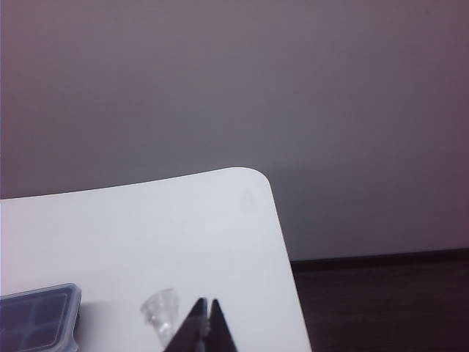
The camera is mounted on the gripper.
Along the approach vector, what's the offset from the TCP to the covered ice cube tray at (32, 317) in mm? Roughly is fine. Answer in JSON.
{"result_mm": 116}
I want to point straight at the covered ice cube tray at (32, 317). In my camera view, up or down? Answer in JSON.
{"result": "down"}
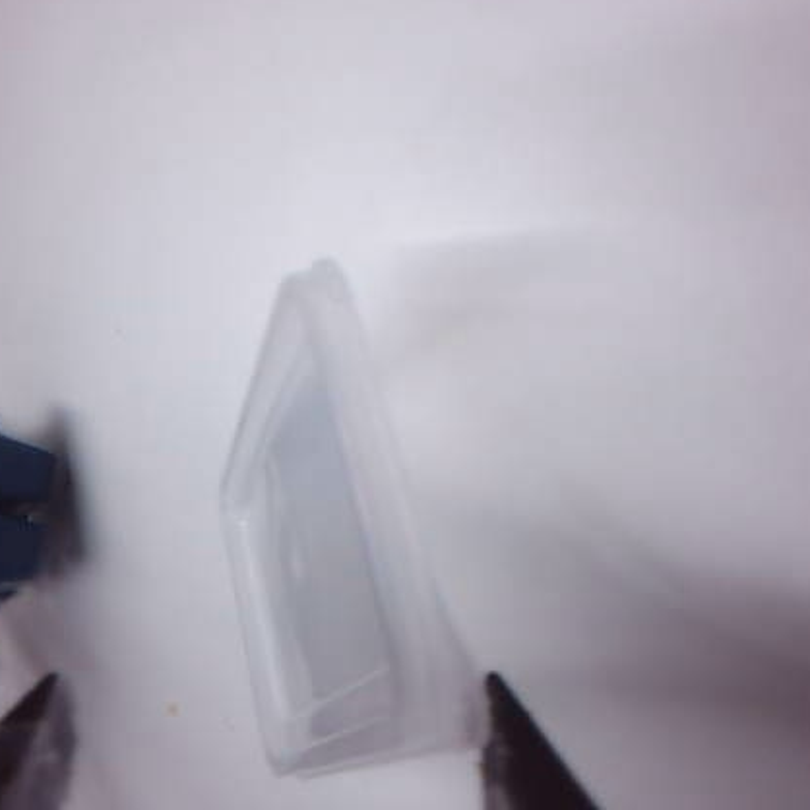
Along the approach vector, what's the offset from the TCP to the lid in mm? Roughly is fine. Answer in JSON.
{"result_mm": 79}
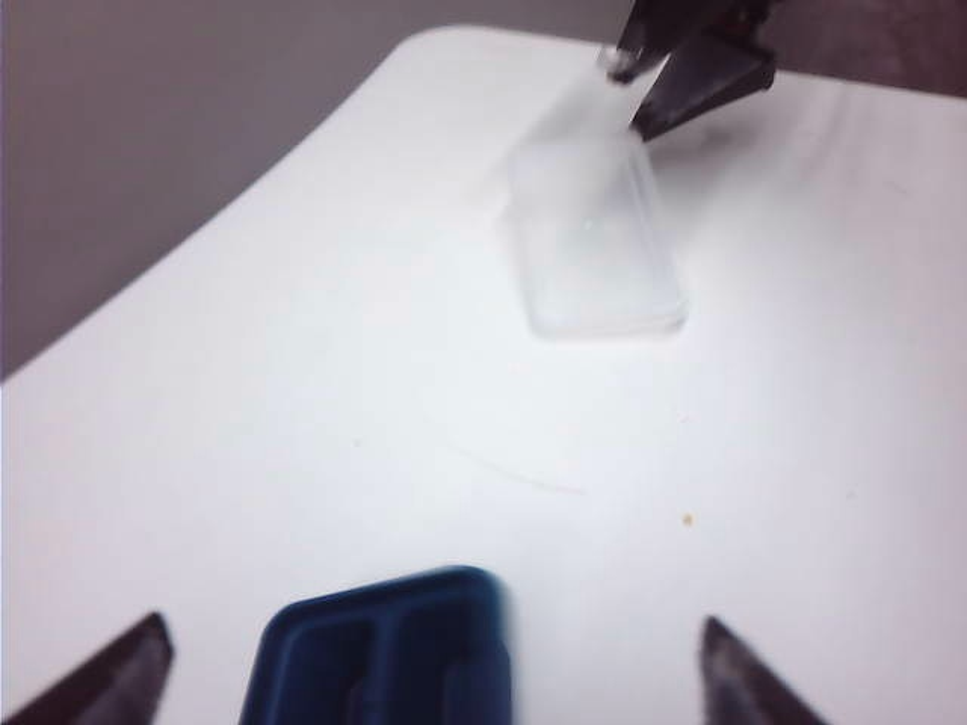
Along the approach vector, what's the offset from the TCP to the lid at (597, 243) in mm? Roughly is fine. Answer in JSON.
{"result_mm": 265}
